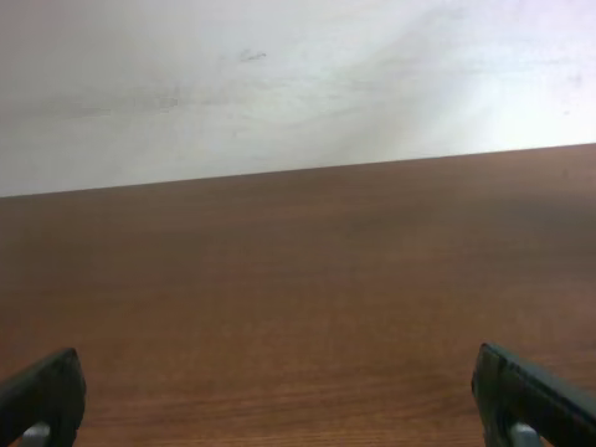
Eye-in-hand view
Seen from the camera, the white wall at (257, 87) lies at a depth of 568 millimetres.
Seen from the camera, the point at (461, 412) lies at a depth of 266 millimetres.
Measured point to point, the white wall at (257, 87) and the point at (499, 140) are 374 millimetres apart.
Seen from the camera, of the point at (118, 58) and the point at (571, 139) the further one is the point at (571, 139).
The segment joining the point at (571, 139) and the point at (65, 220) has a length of 753 millimetres.
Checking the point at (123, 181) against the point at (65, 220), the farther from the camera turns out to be the point at (123, 181).
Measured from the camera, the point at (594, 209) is 467 millimetres away.
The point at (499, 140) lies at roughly 623 millimetres from the camera.
